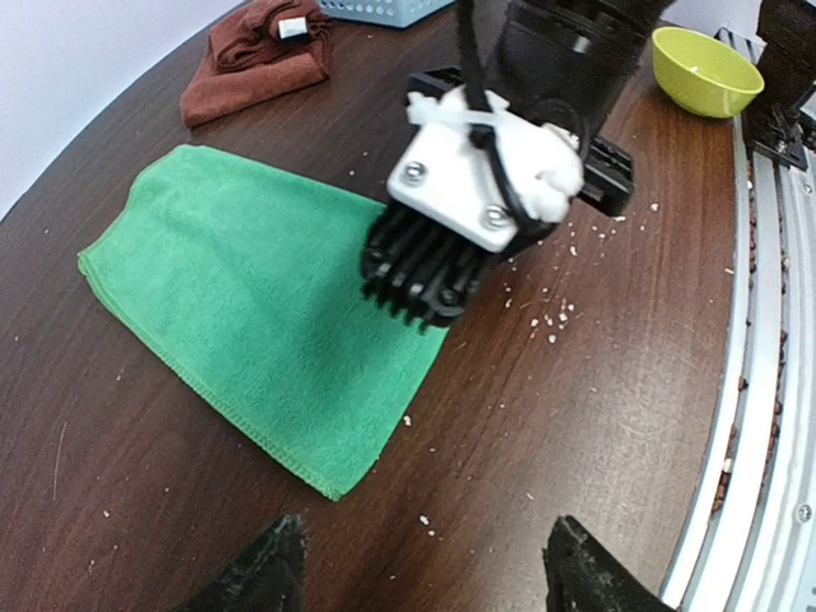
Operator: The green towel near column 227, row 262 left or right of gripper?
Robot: Left.
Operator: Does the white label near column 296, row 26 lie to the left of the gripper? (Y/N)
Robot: Y.
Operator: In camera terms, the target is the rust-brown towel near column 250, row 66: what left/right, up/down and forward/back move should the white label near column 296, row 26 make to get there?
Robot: 2.3 inches left / 0.5 inches down / 1.6 inches forward.
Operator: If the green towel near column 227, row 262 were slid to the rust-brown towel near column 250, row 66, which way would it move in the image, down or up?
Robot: Up.
